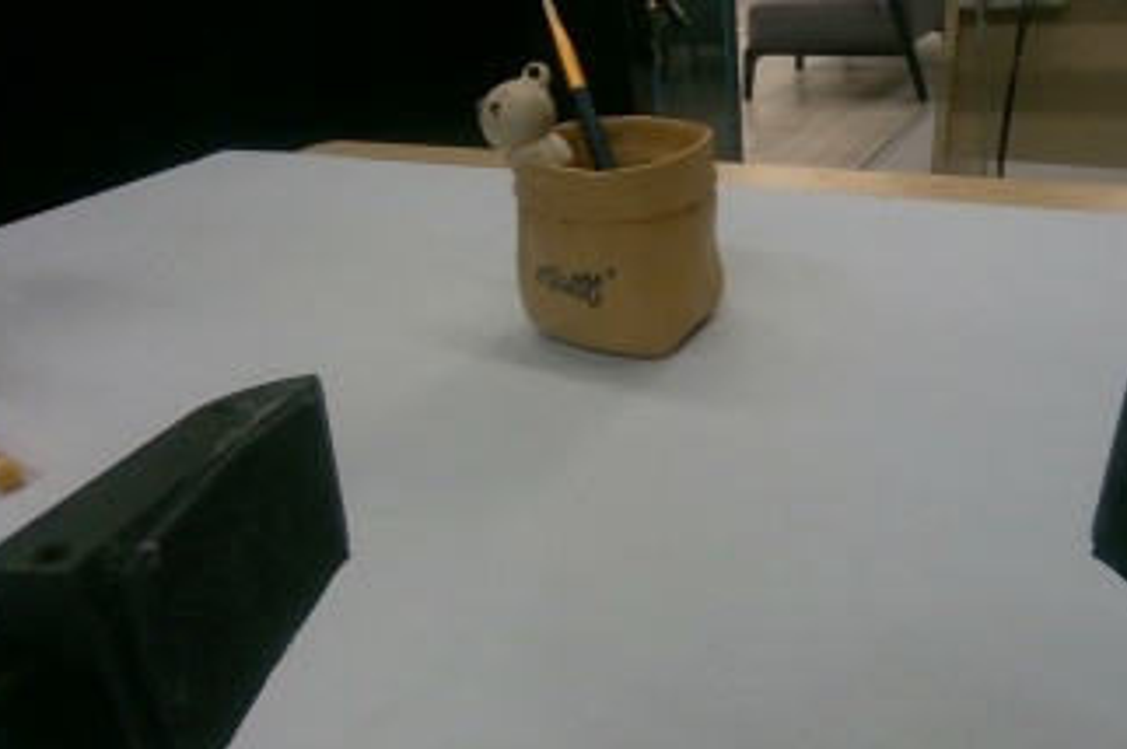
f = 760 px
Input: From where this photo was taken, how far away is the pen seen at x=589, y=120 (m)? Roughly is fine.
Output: 0.31 metres
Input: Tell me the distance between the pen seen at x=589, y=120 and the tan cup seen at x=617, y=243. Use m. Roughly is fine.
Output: 0.06 metres
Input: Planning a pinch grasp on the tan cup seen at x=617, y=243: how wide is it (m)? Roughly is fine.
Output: 0.07 metres
